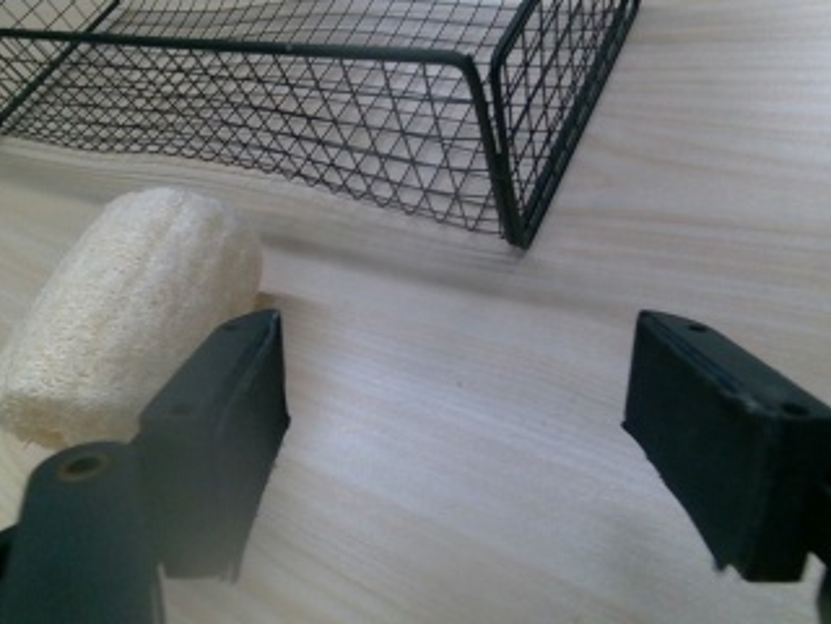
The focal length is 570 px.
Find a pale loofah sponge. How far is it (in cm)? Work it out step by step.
Pixel: (157, 276)
Edges: (14, 432), (224, 209)
Size in pixels = sqrt((224 - 14)**2 + (432 - 209)**2) = 306 px
True size ~ 8.7 cm
Depth = focal length * true size / size in pixels = 570 * 8.7 / 306 = 16.2 cm
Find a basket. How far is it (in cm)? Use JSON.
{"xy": [357, 123], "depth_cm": 24.0}
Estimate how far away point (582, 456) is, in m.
0.157
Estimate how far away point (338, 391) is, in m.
0.190
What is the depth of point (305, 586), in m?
0.158
